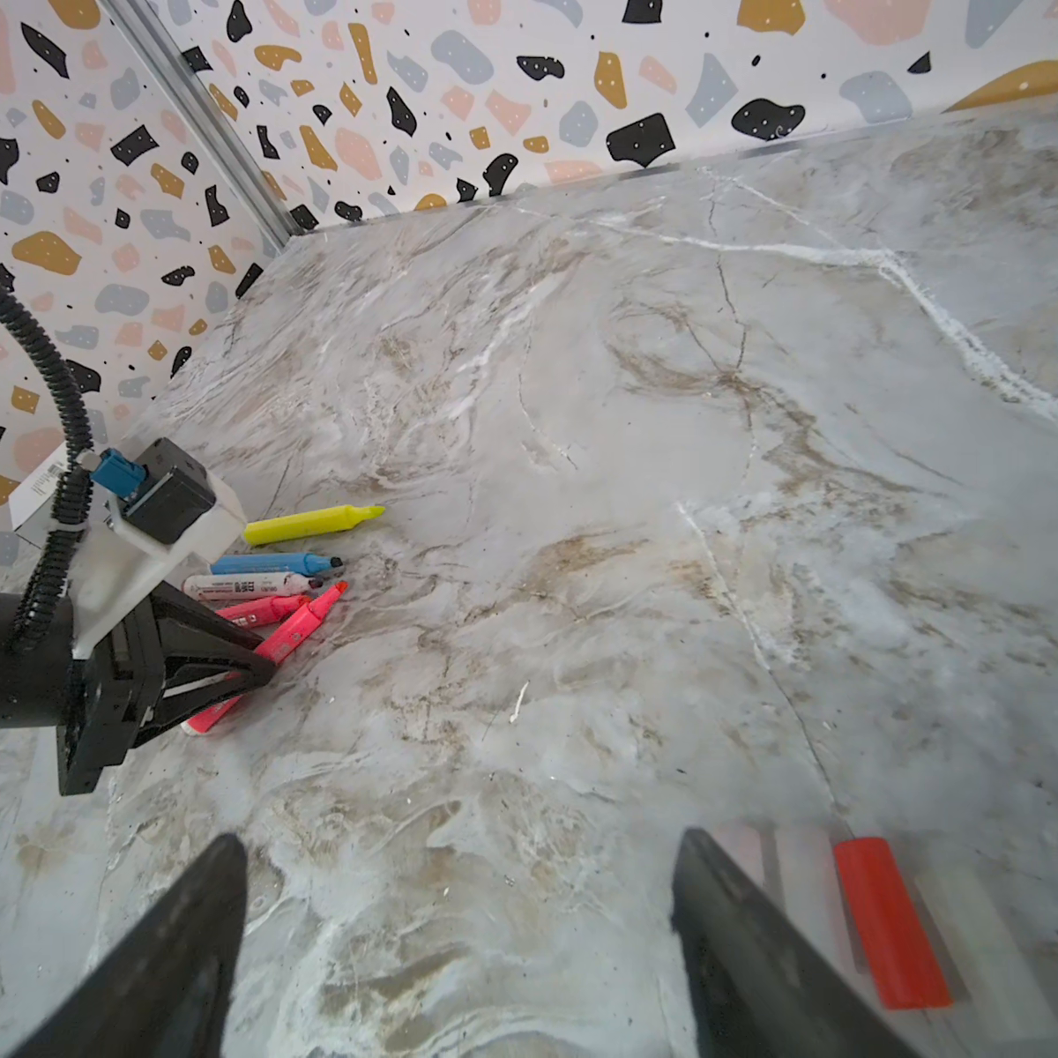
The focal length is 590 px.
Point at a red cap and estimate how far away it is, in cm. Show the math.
Location: (888, 921)
Edge pixels: (859, 938), (918, 915)
Apparent size = √((918 − 859)² + (938 − 915)²) = 63 px
Real size ≈ 1.7 cm
Depth = focal length × real size ÷ apparent size = 590 × 1.7 ÷ 63 = 15.9 cm
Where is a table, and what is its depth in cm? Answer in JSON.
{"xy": [726, 458], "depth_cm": 29.1}
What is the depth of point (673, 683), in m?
0.24
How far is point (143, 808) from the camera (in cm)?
34.2
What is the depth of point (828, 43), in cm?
38.8
